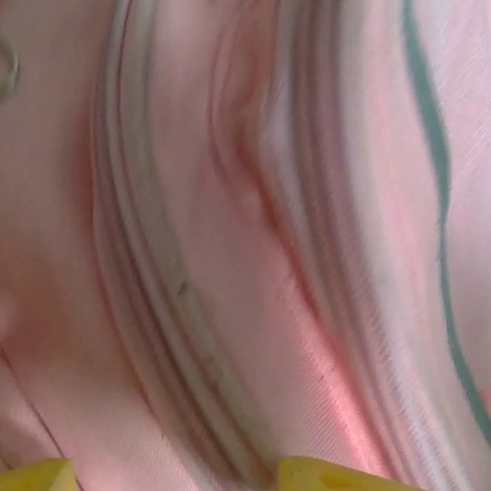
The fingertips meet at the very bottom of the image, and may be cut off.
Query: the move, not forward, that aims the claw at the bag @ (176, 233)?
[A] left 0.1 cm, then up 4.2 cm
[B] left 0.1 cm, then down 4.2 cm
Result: A
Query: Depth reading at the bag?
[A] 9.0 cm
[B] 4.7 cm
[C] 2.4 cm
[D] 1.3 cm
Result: A
